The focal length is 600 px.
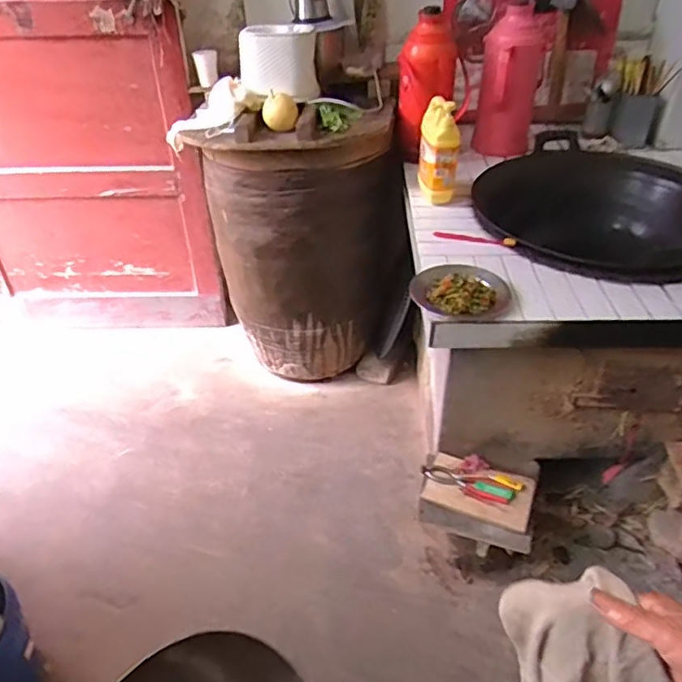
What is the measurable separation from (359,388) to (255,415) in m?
0.341

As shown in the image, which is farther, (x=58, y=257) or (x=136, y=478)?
(x=58, y=257)

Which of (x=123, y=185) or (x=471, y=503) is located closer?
(x=471, y=503)

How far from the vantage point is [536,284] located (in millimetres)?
1183

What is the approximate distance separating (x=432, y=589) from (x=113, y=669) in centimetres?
71.8

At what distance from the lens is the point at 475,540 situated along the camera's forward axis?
1.308 m

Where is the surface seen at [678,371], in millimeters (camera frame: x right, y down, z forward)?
(692, 64, 1242)

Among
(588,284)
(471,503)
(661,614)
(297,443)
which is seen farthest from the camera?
(297,443)

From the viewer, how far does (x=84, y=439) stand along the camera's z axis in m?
1.727

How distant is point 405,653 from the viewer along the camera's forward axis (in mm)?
1287

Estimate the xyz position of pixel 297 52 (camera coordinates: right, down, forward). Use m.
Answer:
(-0.101, -0.664, 1.379)

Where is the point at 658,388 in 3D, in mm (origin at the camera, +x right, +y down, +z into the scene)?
(671, 100, 1279)

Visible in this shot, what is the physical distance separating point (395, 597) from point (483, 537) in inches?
10.22

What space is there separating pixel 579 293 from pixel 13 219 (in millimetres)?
1657

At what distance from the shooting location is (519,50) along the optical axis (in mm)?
1382

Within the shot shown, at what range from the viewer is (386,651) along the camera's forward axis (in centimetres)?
129.0

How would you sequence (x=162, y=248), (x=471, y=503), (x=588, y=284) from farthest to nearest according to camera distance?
(x=162, y=248) > (x=471, y=503) > (x=588, y=284)

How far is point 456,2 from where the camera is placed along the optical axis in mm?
1537

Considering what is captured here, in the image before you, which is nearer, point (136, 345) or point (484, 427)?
point (484, 427)

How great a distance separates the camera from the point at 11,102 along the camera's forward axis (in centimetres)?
162.8

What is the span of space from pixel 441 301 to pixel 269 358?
0.862 meters

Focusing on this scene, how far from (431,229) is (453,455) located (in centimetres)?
53.9

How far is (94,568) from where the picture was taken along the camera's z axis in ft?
4.600
